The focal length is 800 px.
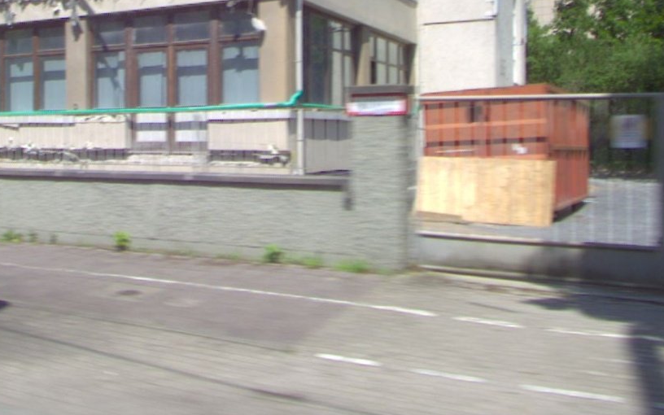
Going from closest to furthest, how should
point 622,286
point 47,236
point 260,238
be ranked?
point 622,286 < point 260,238 < point 47,236

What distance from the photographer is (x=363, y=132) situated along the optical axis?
8.65m

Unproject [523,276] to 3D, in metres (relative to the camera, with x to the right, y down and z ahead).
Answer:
(1.85, 0.63, 8.70)

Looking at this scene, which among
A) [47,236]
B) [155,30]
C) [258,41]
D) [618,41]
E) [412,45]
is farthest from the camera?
[618,41]

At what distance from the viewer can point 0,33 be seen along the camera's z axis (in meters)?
21.9

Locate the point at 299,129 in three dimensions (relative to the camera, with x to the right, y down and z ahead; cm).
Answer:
(-80, -177, 1916)

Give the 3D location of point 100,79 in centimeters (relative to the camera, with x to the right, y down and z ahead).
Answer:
(-631, -336, 2111)

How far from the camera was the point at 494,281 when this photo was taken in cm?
874

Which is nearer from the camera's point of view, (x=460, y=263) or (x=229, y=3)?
(x=460, y=263)

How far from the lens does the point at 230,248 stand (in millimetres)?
9393

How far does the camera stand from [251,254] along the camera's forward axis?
928 centimetres

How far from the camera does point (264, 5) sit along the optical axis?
18.8 meters

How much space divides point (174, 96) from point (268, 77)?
108 inches

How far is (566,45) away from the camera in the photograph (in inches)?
1908

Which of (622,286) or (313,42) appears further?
(313,42)

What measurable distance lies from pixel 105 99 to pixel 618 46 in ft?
110

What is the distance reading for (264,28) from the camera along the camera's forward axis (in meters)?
18.7

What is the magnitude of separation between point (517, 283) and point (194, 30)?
44.1 feet

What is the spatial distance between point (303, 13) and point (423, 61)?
33.7 ft

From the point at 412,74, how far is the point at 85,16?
42.8 feet

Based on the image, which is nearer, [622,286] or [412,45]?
[622,286]

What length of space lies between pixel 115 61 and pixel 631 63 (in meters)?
30.5

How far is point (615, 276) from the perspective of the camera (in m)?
8.44
